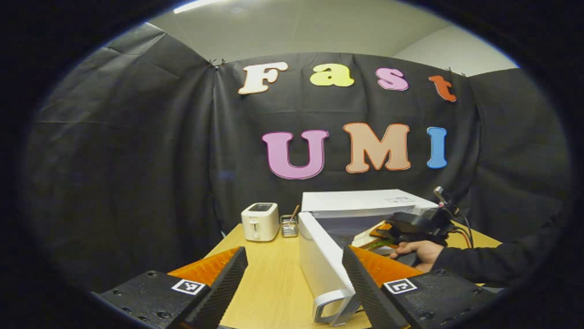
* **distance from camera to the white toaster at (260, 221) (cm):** 68.9
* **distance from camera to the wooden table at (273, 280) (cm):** 44.9
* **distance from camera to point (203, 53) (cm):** 102.4
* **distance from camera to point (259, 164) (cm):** 87.7
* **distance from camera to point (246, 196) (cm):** 87.4
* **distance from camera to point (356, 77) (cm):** 86.5
